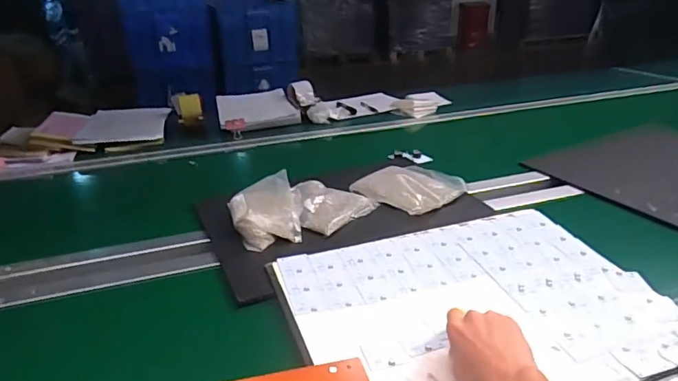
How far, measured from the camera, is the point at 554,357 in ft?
1.91

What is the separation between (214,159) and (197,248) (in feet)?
1.54

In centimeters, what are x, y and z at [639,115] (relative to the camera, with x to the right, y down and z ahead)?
(76.8, -19.3, 128.7)

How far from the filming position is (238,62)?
2.45 metres

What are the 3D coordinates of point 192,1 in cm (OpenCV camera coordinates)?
(-66.3, -85.6, 228.2)

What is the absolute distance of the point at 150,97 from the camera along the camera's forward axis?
246.3 cm

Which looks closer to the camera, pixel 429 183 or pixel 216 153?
pixel 429 183

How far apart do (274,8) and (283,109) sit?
1.17 metres

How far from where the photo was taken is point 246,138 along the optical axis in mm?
1321

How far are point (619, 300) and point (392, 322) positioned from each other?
1.011 feet

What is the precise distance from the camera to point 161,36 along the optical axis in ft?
7.65

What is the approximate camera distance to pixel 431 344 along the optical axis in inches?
23.78

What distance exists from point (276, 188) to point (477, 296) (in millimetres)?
406

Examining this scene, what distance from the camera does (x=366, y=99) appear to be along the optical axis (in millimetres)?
1604

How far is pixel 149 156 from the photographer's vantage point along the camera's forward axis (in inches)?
48.44

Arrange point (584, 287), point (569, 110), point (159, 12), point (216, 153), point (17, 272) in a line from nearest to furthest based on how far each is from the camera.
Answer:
point (584, 287), point (17, 272), point (216, 153), point (569, 110), point (159, 12)

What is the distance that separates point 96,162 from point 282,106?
1.698 ft

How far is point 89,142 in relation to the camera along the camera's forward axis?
126.3 cm

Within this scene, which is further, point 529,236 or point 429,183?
point 429,183

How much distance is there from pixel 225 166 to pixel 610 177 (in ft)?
2.90

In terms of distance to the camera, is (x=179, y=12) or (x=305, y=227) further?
(x=179, y=12)

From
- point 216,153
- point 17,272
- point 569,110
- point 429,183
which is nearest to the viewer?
point 17,272

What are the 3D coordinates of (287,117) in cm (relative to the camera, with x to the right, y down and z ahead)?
(-14.2, -20.3, 139.5)
